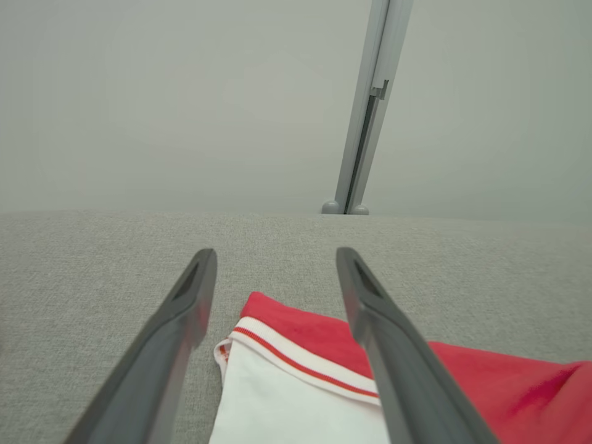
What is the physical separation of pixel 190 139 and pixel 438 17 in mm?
515

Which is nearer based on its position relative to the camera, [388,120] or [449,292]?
[449,292]

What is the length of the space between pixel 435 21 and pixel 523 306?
1.717ft

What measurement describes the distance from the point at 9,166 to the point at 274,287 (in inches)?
28.43

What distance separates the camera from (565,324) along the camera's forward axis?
24.1 cm

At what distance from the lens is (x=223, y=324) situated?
0.682 ft

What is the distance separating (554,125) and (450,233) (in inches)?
20.37

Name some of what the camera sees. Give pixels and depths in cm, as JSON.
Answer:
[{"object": "garment", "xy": [506, 382], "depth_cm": 17.5}]

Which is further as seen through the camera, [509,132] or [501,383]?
[509,132]

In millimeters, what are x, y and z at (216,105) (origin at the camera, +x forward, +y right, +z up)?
(598, -158, 229)

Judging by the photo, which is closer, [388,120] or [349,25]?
[349,25]

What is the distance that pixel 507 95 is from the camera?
24.55 inches

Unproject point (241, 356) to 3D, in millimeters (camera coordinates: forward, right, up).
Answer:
(175, -33, -80)

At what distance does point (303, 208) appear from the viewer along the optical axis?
2.393ft

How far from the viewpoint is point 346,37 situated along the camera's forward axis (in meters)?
0.562

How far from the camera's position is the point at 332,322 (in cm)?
19.9

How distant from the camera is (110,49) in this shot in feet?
1.745

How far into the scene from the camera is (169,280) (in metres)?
0.243
